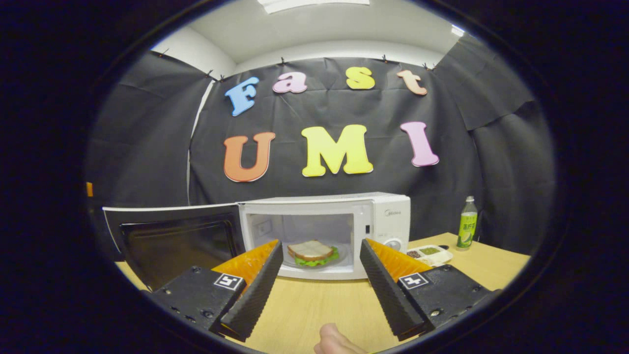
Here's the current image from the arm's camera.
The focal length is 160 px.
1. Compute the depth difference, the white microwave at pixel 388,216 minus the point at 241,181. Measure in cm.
-47.7 cm
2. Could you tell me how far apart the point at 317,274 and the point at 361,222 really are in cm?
20.4 cm
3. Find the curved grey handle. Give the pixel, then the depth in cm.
This image doesn't seem to have a curved grey handle in it.
